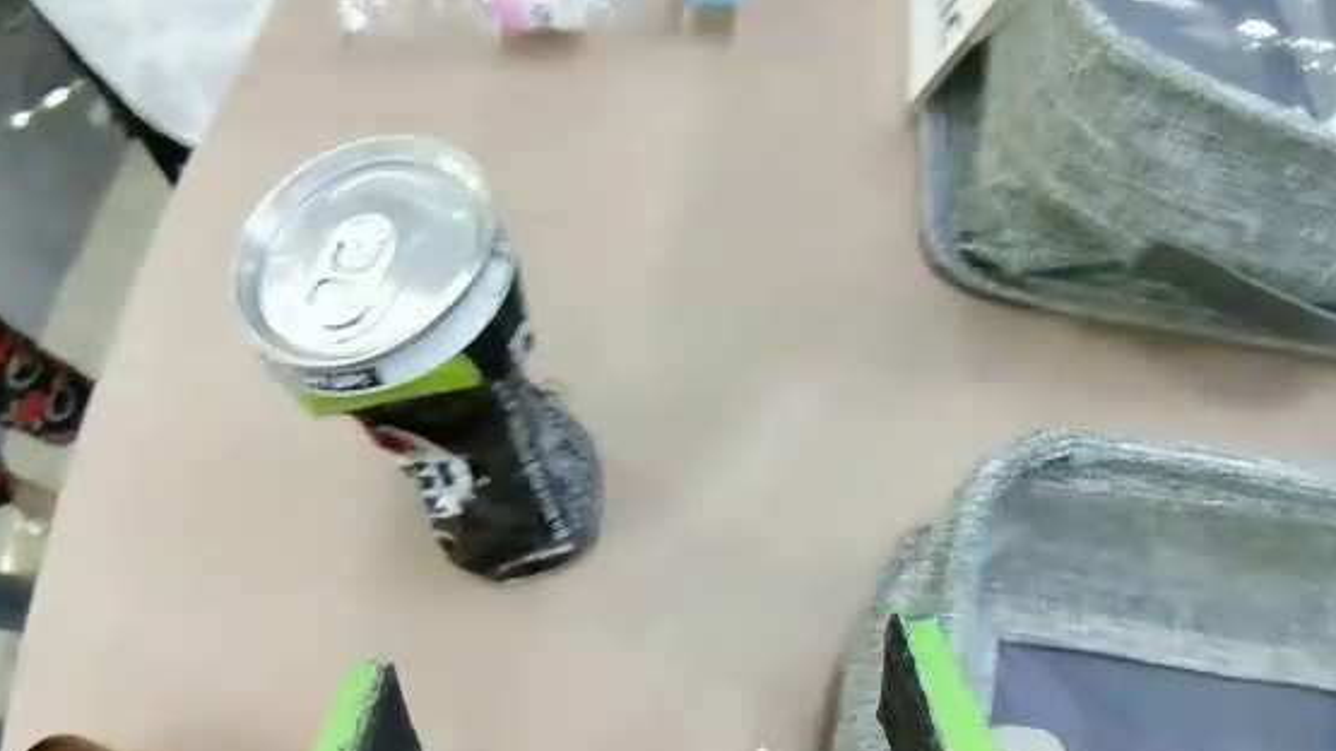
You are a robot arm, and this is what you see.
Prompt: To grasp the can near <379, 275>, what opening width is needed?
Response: Just about 0.044 metres.

